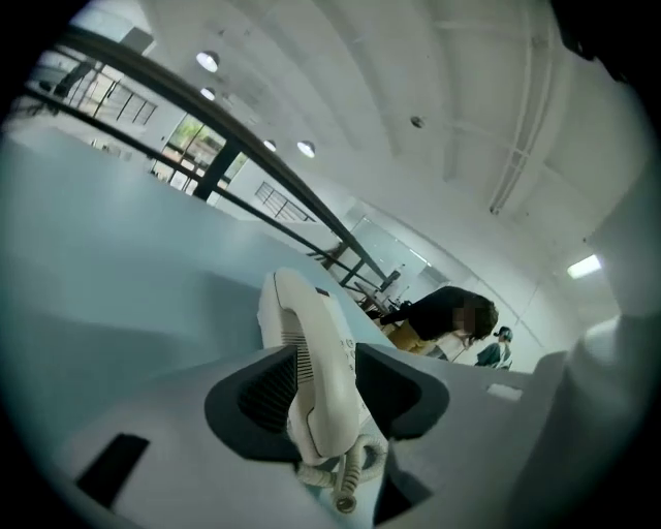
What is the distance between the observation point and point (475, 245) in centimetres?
232.3

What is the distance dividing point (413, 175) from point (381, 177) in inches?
32.15

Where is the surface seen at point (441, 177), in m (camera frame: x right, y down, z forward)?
(2.558, -2.015, 2.866)

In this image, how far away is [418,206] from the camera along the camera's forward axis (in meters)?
3.045

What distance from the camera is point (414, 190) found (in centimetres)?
313.7

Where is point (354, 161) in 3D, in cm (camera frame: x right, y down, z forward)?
(73.4, -308.9, 415.3)

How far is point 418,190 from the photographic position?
3.086 m

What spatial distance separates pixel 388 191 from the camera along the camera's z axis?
3.484 metres

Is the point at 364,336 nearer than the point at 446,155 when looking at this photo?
Yes

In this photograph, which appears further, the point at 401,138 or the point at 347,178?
the point at 347,178

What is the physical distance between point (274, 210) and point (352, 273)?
558.0 cm

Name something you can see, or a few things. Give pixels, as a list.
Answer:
- handset (316, 362)

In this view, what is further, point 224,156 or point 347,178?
point 347,178

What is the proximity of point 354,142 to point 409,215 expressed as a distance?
9.027 feet

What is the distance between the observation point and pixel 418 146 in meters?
2.658

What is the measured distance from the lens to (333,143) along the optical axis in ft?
14.133

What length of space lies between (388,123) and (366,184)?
1.615 m

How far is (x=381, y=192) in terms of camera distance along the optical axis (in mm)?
3590
